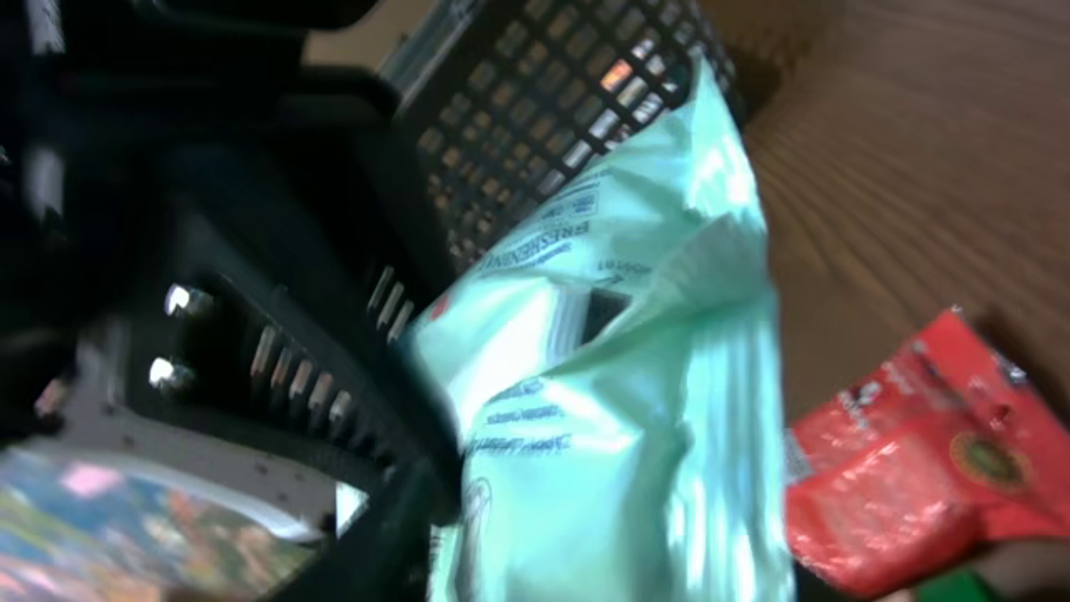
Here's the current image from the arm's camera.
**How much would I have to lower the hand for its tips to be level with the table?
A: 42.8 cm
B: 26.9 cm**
B

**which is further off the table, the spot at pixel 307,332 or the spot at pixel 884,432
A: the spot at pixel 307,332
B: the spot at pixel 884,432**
A

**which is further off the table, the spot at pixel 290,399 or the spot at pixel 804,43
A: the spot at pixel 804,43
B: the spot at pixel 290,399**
B

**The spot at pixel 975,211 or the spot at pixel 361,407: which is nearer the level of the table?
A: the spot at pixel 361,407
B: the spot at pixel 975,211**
B

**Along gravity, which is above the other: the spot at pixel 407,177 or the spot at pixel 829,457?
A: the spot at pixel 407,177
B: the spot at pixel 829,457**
A

